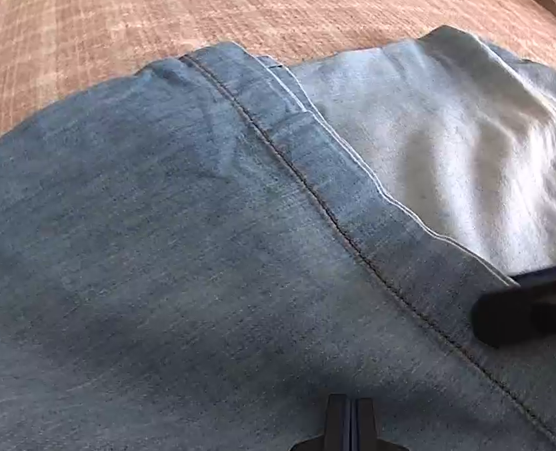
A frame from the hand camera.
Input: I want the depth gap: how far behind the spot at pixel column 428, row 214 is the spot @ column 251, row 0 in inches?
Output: 5.0
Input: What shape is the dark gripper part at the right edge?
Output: It is a long bar with a blunt, rounded end.
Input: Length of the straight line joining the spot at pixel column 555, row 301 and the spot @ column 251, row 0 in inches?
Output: 11.7
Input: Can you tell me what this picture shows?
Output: A blue denim-like garment with a stitched seam lies on a reddish-tan fabric surface, with dark gripper parts at the edges of the view.
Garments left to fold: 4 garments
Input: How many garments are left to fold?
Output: 4 garments
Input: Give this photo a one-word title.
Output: Denim
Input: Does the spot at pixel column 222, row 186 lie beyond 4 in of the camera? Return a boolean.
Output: true
